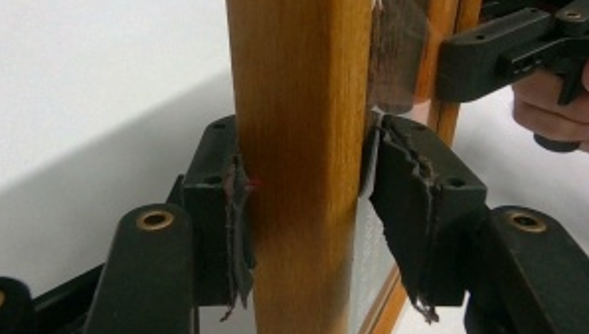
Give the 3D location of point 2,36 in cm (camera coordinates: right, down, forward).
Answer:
(-15.6, -7.0, 21.7)

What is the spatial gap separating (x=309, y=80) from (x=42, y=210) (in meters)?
0.146

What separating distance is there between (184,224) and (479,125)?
12.74 inches

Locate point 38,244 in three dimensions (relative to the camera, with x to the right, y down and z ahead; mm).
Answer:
(-97, 29, 159)

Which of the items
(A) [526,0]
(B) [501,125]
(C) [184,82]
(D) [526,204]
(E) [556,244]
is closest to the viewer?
(E) [556,244]

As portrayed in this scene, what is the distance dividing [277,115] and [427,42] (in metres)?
0.078

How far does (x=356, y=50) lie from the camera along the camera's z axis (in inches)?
2.69

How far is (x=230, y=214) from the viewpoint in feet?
0.253

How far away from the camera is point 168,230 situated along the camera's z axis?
69 mm

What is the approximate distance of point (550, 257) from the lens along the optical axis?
63 mm

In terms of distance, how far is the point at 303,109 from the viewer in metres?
0.074

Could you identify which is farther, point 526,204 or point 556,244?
point 526,204

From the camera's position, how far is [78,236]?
6.56 inches

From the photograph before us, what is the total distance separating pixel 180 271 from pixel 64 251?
12.5cm

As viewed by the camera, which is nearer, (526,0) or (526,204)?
(526,0)

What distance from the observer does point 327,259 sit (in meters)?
0.088

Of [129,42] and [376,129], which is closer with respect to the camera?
[376,129]

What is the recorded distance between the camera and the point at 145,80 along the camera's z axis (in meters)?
0.236

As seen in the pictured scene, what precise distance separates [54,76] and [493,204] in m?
0.272

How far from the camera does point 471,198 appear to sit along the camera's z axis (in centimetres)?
7.5

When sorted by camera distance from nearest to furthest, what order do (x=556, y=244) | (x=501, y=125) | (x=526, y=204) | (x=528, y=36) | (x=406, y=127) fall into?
(x=556, y=244) < (x=406, y=127) < (x=528, y=36) < (x=526, y=204) < (x=501, y=125)

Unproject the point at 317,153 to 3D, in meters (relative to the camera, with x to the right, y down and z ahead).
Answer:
(0.004, -0.003, 0.076)
